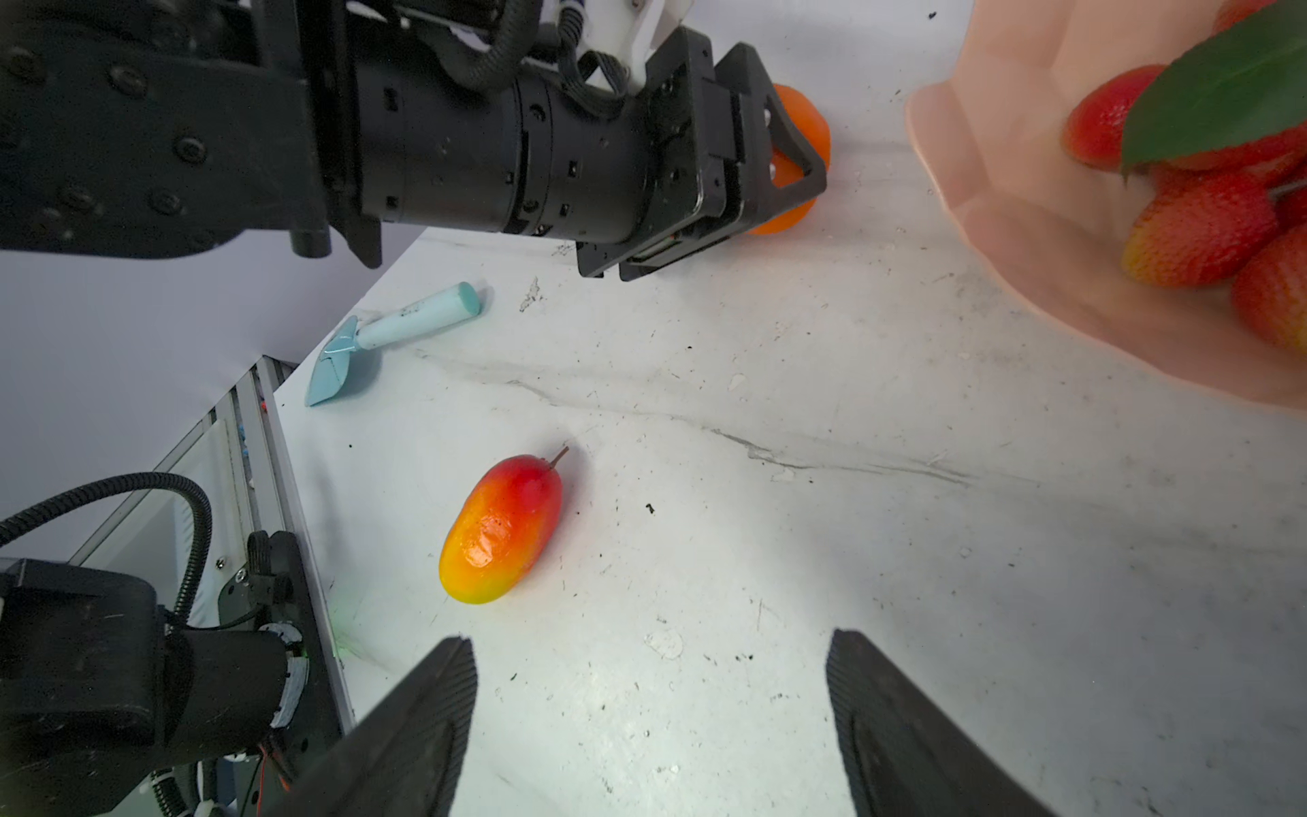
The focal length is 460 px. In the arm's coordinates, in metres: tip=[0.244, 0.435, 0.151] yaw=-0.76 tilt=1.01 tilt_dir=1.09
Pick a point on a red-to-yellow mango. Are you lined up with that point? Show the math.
Red-to-yellow mango: at (501, 530)
Spot straight below the gripper: (760, 653)
Offset right in the image ≈ -0.115 m
Offset up in the image ≈ 0.052 m
Image right, in the arm's axes = (cos(yaw), sin(yaw)) = (cos(-0.76), sin(-0.76)) = (0.725, -0.689)
Image up, in the arm's axes = (-sin(yaw), cos(yaw)) = (0.689, 0.725)
Move = offset right · image right + offset up · image up = -0.115 · (0.725, -0.689) + 0.052 · (0.689, 0.725) = (-0.048, 0.117) m
New position = tip + move = (0.244, 0.435) + (-0.048, 0.117) = (0.196, 0.552) m
Length of the move = √((-0.048)² + 0.117²) = 0.126 m
Lined up (within 0.02 m)? 0.126 ≥ 0.02, so no
